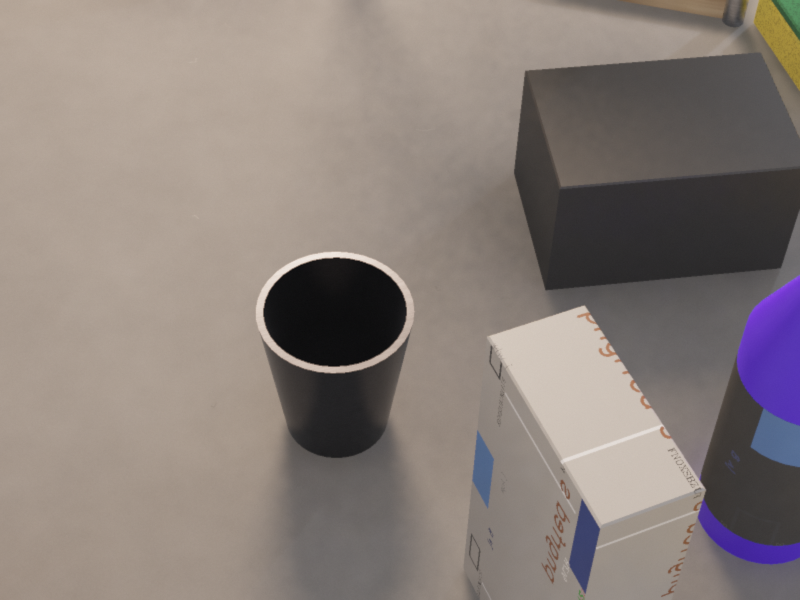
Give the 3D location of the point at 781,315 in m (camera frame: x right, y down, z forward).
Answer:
(0.142, 0.006, 0.564)

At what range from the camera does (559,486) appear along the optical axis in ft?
1.642

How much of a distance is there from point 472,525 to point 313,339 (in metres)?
0.126

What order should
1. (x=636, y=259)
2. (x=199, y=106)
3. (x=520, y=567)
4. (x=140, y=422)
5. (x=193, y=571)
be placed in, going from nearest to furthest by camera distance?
(x=520, y=567)
(x=193, y=571)
(x=140, y=422)
(x=636, y=259)
(x=199, y=106)

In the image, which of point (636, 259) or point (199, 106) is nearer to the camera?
point (636, 259)

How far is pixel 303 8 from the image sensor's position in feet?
2.915

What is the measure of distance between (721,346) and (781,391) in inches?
6.36

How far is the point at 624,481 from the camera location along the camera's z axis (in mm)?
487

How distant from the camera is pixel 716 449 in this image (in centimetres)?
62.8

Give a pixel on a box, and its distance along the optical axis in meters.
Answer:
[656, 170], 0.702 meters

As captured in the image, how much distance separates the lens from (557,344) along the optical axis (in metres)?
0.524

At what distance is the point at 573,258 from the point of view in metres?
0.732

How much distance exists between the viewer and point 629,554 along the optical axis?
498 millimetres

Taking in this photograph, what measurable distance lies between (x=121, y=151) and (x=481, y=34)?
221mm

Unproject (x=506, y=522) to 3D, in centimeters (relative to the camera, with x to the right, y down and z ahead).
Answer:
(4.0, 8.4, 56.7)

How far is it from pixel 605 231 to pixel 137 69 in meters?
0.294

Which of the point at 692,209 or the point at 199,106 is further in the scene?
the point at 199,106

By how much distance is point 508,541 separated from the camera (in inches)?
22.52
